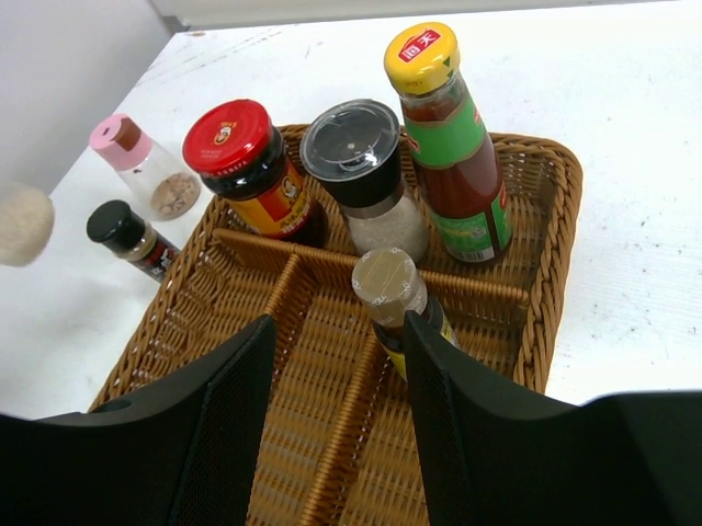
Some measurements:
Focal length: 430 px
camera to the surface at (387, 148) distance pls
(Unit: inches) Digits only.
9.7
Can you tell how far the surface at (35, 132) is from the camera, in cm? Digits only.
61.5
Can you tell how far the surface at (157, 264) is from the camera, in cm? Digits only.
38.9
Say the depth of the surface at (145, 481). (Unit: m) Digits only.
0.060
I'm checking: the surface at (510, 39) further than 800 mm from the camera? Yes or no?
No.
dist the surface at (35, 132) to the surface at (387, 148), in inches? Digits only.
24.3
